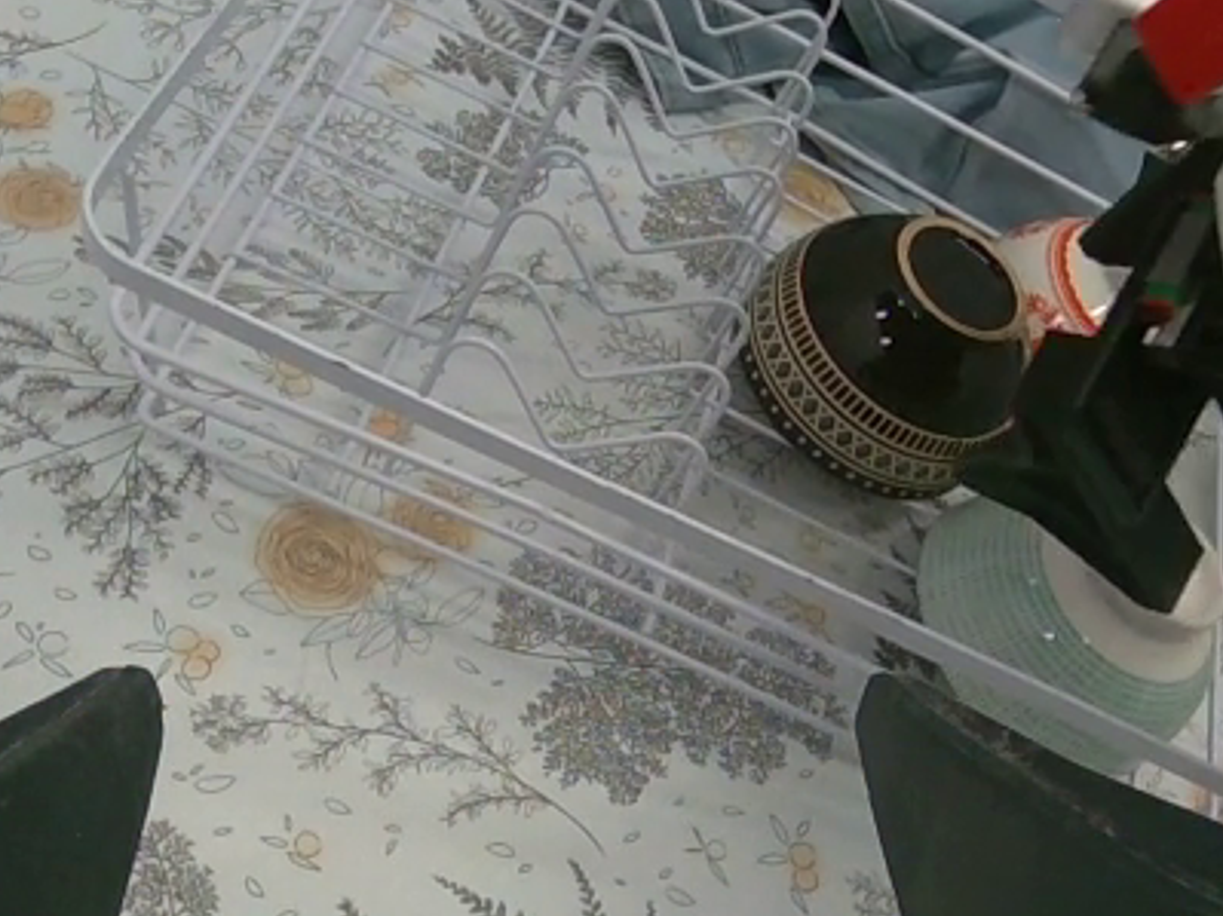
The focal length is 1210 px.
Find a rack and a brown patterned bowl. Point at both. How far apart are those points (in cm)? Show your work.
Rack: at (430, 261), depth ≈ 45.3 cm
Brown patterned bowl: at (887, 347), depth ≈ 40.7 cm
Gap in the image plane ≈ 16.3 cm
Depth gap = 45.3 - 40.7 = 4.6 cm
Distance = √(gap in the image plane² + depth gap²) = √(16.3² + 4.6²) = 16.9 cm
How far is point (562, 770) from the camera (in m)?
0.383
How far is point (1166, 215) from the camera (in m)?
0.268
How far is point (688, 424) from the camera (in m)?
0.459
